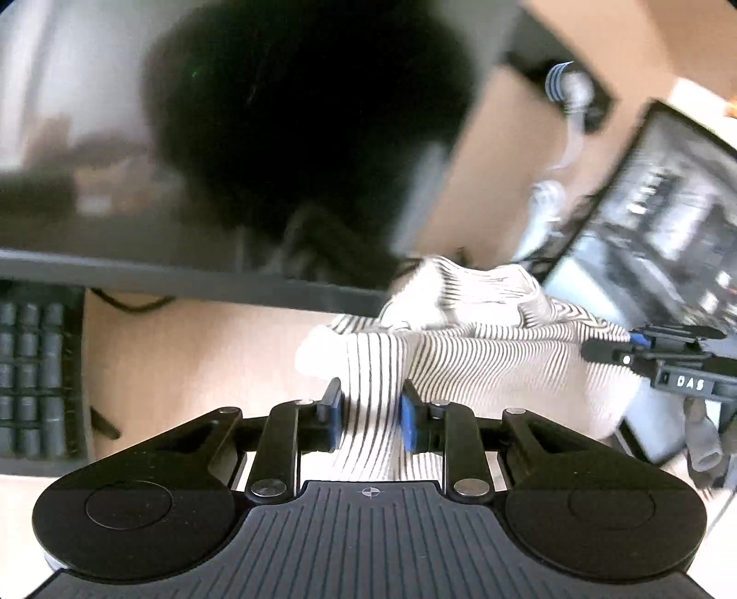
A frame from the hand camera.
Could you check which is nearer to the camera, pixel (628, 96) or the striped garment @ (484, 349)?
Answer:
The striped garment @ (484, 349)
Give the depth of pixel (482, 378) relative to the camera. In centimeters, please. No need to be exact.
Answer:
19 cm
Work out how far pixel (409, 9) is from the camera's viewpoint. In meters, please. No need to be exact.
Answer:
0.12 m
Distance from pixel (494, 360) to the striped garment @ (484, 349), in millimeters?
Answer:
10 mm
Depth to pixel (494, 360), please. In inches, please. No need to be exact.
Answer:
8 in
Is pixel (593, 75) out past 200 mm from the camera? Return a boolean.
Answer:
True
